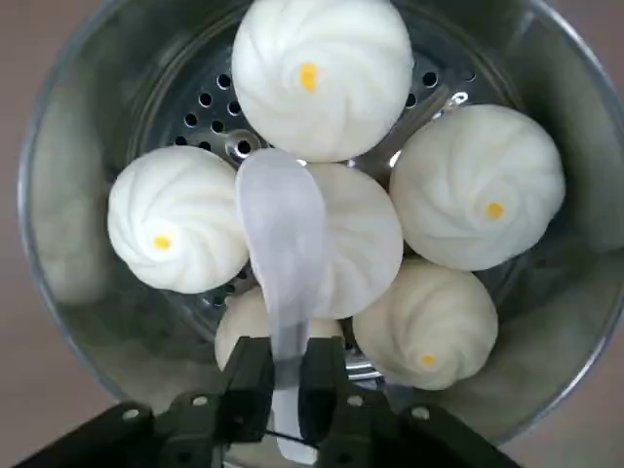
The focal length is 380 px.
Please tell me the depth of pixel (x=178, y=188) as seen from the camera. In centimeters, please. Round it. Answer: Looks like 18 centimeters.
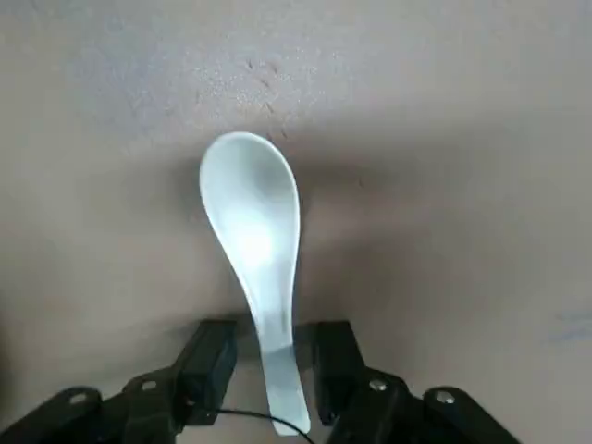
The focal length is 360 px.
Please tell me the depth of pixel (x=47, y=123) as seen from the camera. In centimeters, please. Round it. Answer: Looks like 14 centimeters.
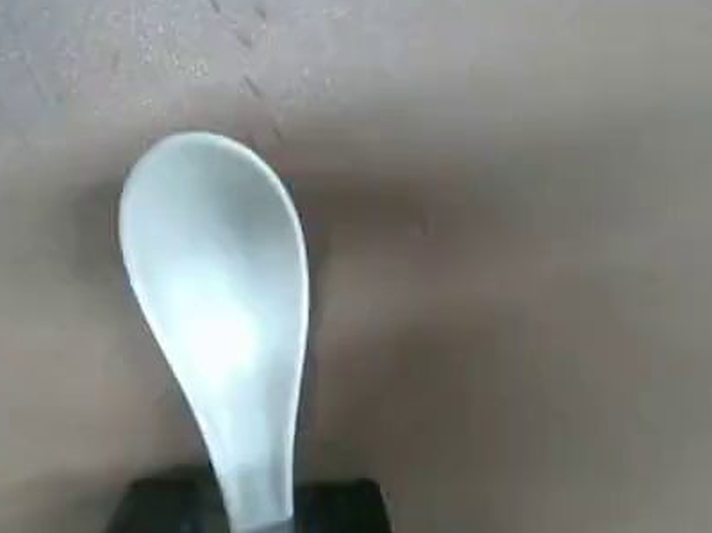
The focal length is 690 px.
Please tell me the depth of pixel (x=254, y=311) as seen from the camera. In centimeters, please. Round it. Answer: Looks like 14 centimeters.
